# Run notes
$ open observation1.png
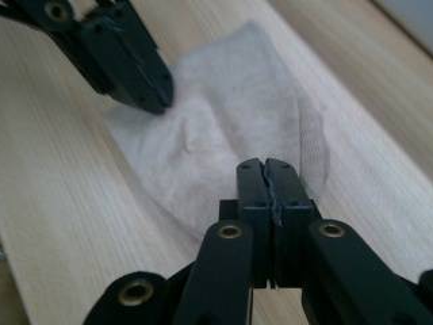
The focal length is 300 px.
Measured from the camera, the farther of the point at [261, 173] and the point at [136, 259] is the point at [136, 259].
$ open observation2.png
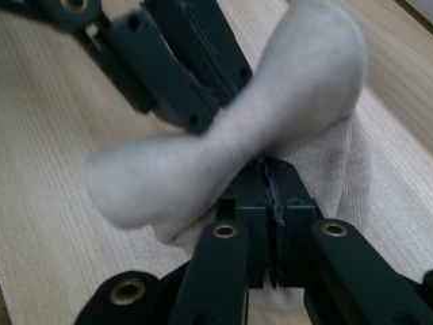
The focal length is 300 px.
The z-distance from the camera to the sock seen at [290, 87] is 8 centimeters.
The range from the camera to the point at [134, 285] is 6 centimeters.
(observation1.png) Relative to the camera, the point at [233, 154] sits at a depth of 12 centimeters.
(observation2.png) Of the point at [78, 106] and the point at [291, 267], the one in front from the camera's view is the point at [291, 267].
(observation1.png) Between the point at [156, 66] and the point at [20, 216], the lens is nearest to the point at [156, 66].
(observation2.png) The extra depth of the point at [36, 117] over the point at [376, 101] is 2 centimeters.
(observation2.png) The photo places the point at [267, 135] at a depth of 8 centimeters.
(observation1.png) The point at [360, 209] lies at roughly 12 centimeters from the camera.
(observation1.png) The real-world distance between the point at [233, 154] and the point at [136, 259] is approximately 6 centimeters.
